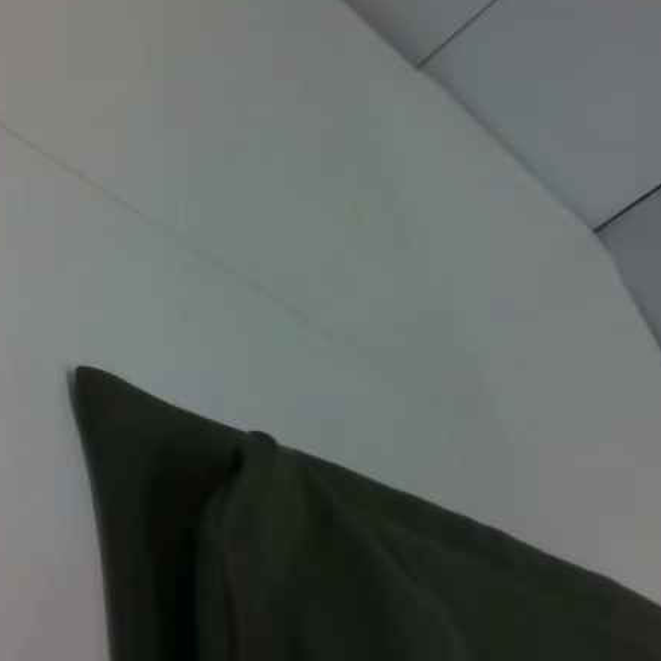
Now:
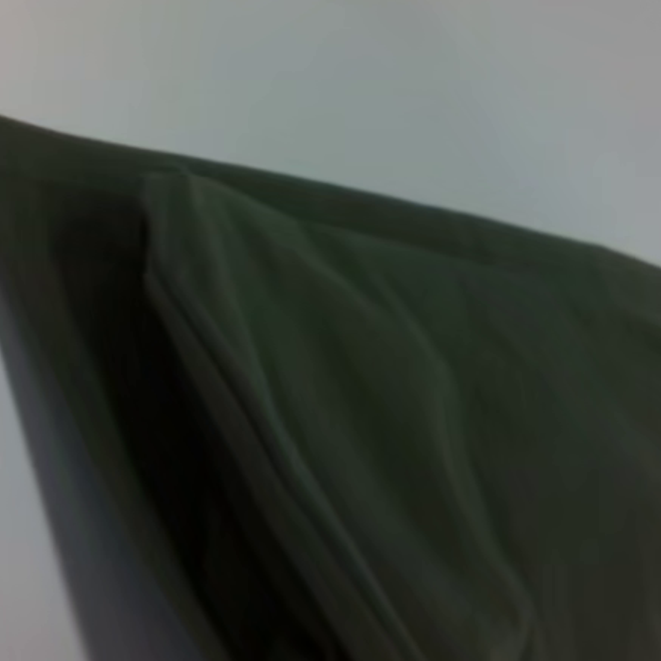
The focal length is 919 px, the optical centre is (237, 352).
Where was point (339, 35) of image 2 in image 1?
[416, 439]
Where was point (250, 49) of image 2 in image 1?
[344, 447]
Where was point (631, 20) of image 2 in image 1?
out of view
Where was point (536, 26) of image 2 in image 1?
[582, 441]
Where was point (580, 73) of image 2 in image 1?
[622, 487]
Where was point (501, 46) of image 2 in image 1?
[552, 457]
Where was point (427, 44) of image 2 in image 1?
[489, 452]
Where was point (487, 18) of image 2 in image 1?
[540, 431]
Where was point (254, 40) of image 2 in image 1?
[348, 439]
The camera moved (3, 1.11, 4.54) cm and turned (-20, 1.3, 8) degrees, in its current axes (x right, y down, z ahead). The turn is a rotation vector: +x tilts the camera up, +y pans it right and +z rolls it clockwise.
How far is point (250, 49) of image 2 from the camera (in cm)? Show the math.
In image 1: (344, 447)
Lens distortion: small
Without the rotation = (344, 447) rotated by (20, -1.3, -8) degrees = (315, 107)
Shift in x = 315 - 250 = 65 px
Pixels from centre = 315 - 237 = 78 px
Depth = (focal length × move right - pixels from centre × move ahead) / shift = (919 × 3 - 78 × 4.54) / 65 = (2757 - 354.12) / 65 = 2402.88 / 65 = 37.0 cm
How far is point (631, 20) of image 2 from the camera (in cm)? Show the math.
In image 1: out of view, so can't triangulate
Estimated depth ≈ 82.3 cm
